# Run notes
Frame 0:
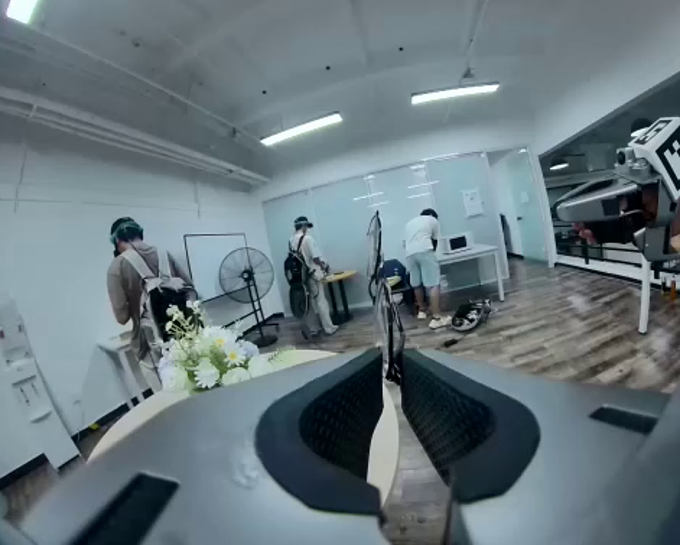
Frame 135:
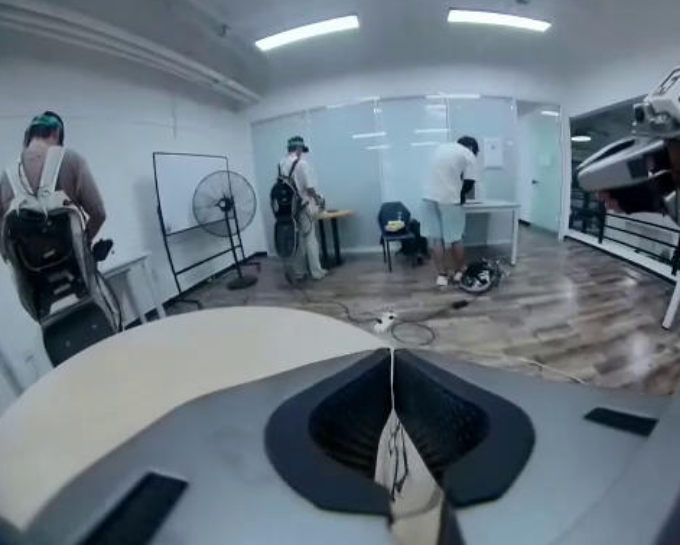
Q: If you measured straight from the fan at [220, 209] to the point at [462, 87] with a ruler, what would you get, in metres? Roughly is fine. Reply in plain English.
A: Just about 3.8 metres.
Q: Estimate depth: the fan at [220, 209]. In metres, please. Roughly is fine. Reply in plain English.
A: The depth is 2.6 metres.
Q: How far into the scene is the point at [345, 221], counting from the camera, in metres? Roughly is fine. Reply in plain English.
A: Its depth is about 3.4 metres.
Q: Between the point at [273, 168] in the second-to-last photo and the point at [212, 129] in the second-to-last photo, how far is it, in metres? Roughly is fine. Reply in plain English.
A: Just about 1.4 metres.
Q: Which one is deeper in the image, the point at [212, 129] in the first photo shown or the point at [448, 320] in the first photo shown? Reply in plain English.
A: I think the point at [212, 129] in the first photo shown.
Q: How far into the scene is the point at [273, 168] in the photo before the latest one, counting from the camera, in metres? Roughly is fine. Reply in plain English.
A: Maybe 4.1 metres.
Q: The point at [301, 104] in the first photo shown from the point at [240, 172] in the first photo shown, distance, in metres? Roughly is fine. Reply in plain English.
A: Approximately 1.5 metres.
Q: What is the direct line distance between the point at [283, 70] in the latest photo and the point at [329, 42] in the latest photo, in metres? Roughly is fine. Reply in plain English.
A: Close to 0.9 metres.
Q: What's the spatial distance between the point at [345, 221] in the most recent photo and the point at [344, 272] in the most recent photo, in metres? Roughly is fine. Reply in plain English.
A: About 1.0 metres, straight-line.
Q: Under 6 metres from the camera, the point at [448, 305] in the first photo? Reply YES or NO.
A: YES
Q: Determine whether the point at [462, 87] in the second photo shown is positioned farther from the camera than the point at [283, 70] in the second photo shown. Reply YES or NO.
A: NO
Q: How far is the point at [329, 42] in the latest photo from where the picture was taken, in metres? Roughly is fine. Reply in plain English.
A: Estimated at 2.3 metres.
